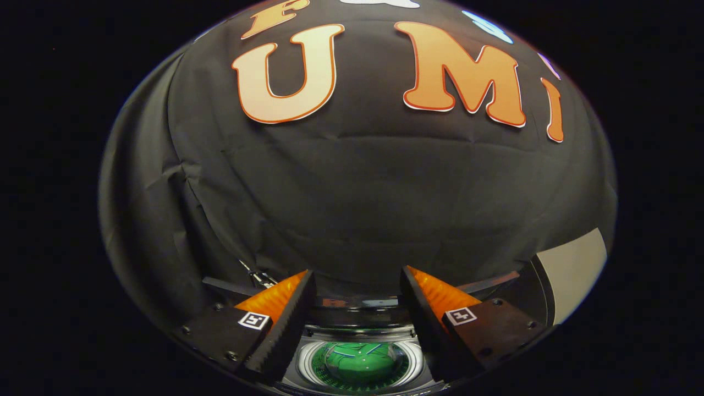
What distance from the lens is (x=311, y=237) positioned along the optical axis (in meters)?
0.579

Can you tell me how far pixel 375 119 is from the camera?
346mm

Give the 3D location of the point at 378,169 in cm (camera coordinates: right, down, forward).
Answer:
(5.2, -8.7, 41.9)

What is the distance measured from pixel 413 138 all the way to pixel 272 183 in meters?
0.409

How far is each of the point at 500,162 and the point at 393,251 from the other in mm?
472

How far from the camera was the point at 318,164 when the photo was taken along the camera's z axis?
42.8 centimetres

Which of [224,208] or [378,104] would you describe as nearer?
[378,104]

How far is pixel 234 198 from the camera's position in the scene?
1.652 feet

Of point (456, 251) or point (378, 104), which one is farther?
point (456, 251)

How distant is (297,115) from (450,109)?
35.2cm

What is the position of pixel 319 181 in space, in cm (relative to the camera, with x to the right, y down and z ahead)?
(-9.7, -5.8, 45.5)

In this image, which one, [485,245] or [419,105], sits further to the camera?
[485,245]

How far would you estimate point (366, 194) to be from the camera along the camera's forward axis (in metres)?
0.464

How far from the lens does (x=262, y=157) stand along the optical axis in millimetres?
430

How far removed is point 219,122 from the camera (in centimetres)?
35.4

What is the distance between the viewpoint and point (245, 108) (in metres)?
0.334

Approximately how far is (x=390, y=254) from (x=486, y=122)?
1.827 ft

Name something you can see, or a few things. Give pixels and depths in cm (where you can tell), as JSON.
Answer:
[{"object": "black cloth wall", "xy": [357, 186], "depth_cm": 45.2}, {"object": "pale panel", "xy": [572, 269]}, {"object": "washing machine", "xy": [357, 360]}]
